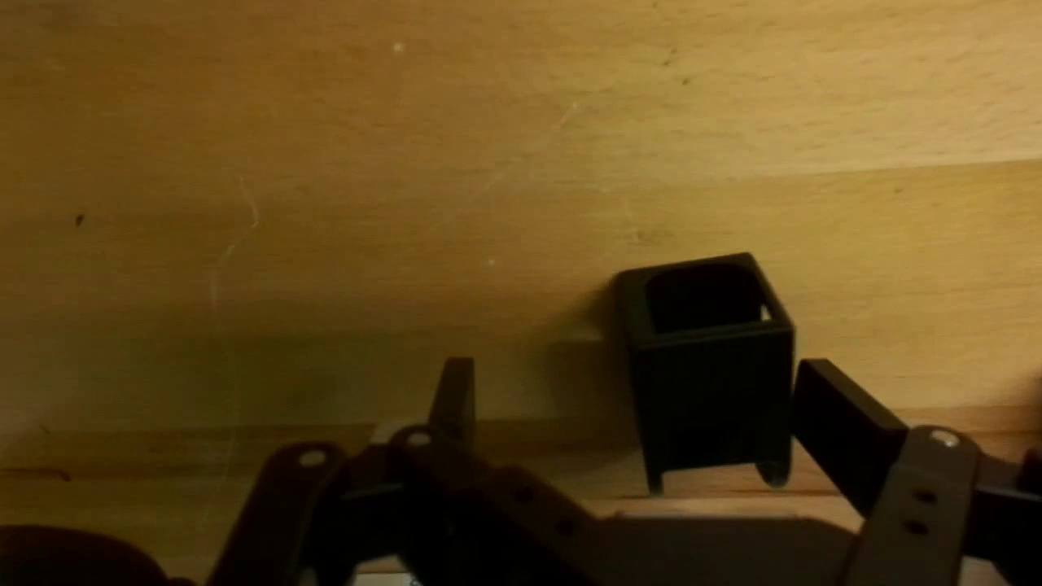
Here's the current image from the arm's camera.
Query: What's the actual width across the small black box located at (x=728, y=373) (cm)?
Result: 4.3 cm
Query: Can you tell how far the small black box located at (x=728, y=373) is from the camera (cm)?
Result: 16.2 cm
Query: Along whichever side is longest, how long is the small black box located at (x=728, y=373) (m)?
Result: 0.062 m
